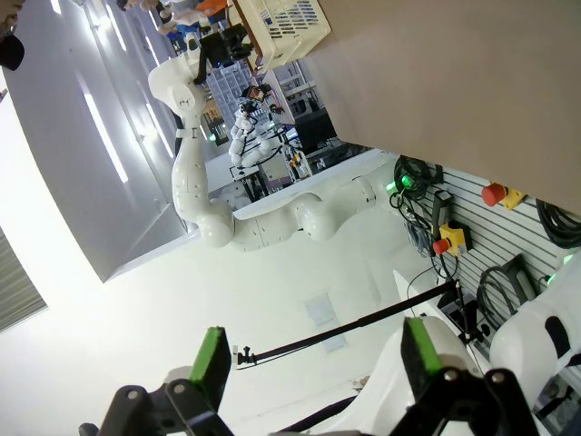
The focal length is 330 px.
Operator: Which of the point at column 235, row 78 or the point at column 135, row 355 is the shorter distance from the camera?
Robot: the point at column 135, row 355
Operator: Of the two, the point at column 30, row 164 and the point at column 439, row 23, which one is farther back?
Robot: the point at column 30, row 164
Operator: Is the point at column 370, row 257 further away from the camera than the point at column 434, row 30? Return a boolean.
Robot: true
